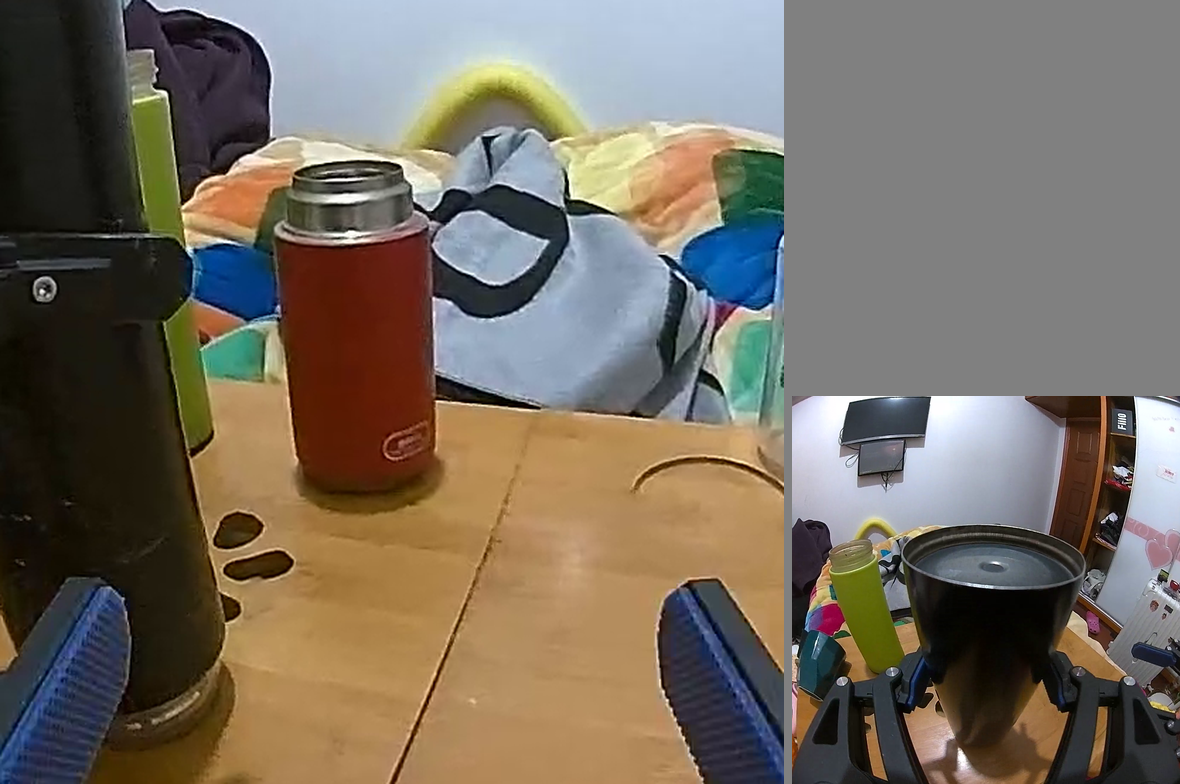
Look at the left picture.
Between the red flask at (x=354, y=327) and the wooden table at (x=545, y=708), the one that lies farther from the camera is the red flask.
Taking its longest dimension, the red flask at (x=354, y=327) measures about 13.5 cm.
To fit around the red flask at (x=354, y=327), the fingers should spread 6.0 cm.
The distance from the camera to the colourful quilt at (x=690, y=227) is 89.1 cm.
